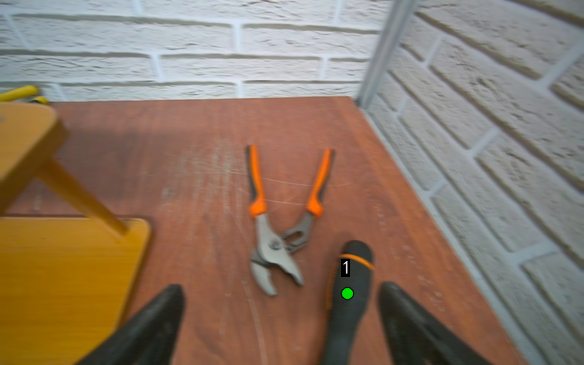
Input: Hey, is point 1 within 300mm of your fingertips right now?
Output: yes
